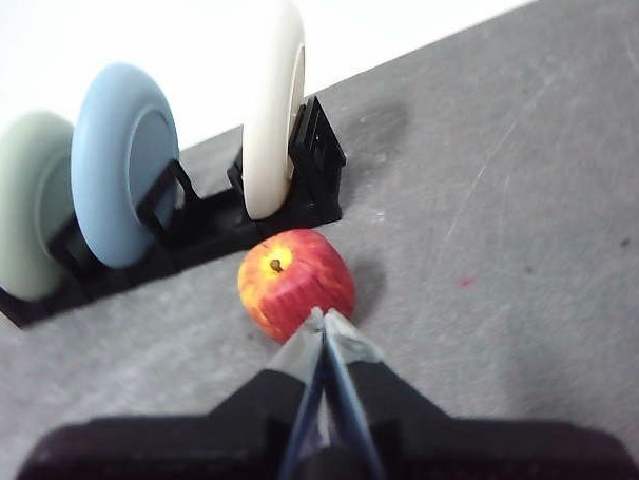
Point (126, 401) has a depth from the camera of 358 mm.
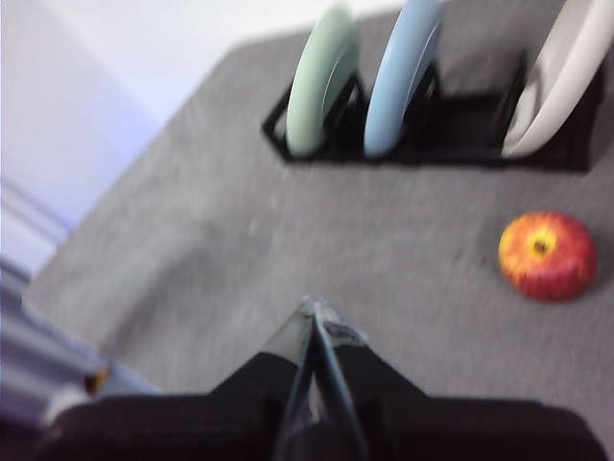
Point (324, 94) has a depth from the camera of 513 mm.
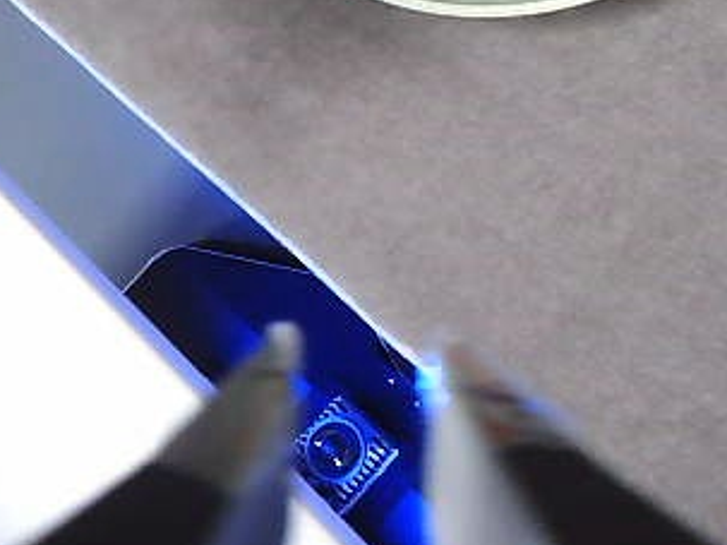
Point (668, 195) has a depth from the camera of 315 mm.
